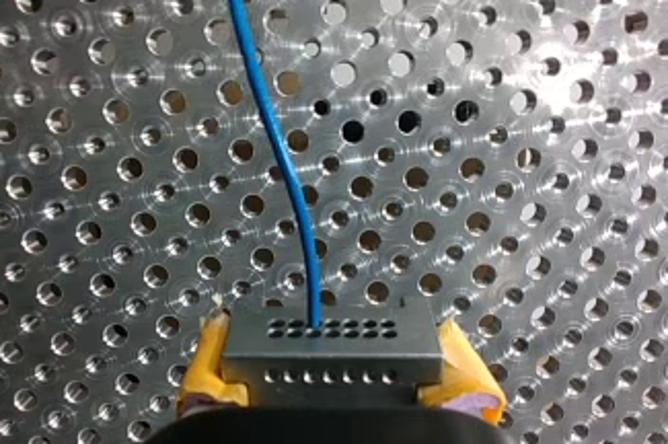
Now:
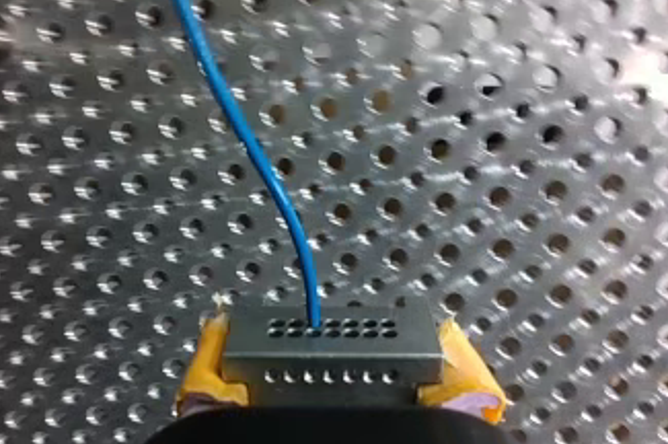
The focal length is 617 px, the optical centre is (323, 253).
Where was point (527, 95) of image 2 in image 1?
[379, 79]
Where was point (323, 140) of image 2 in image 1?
[171, 136]
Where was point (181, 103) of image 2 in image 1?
[8, 103]
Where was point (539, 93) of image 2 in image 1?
[391, 77]
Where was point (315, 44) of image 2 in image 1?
[152, 32]
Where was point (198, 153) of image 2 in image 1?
[32, 157]
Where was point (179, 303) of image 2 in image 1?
[27, 326]
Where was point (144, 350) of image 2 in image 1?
out of view
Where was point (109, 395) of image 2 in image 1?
out of view
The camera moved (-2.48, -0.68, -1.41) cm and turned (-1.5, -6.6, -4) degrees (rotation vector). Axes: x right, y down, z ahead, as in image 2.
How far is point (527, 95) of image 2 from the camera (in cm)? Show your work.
Match in image 1: (379, 79)
Lens distortion: small
With the camera's turn undone = (379, 79) rotated by (1.5, 6.6, 4) degrees = (465, 65)
Parallax in x = 465 - 527 = -62 px
Pixels from centre = 465 - 323 = 142 px
Depth = (focal length * move right - pixels from centre * move ahead) / parallax = (617 * (-2.48) - 142 * (-1.41)) / (-62) = (-1530.16 - (-200.22)) / (-62) = -1329.94 / (-62) = 21.5 cm
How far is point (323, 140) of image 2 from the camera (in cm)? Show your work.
Match in image 1: (171, 136)
Lens distortion: small
With the camera's turn undone = (171, 136) rotated by (1.5, 6.6, 4) degrees = (253, 114)
Parallax in x = 253 - 323 = -70 px
Pixels from centre = 253 - 323 = -70 px
Depth = (focal length * move right - pixels from centre * move ahead) / parallax = (617 * (-2.48) - (-70) * (-1.41)) / (-70) = (-1530.16 - 98.7) / (-70) = -1628.86 / (-70) = 23.3 cm
